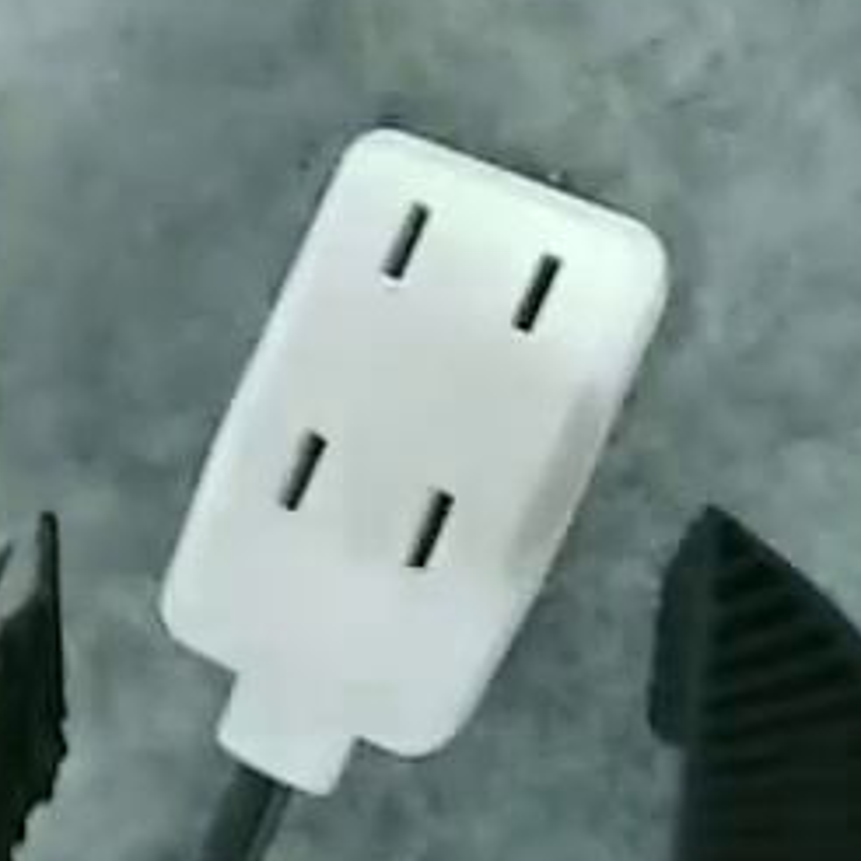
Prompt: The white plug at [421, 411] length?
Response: 2.3 inches

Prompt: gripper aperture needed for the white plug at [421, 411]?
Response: 1.2 inches

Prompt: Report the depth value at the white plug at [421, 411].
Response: 5.3 inches

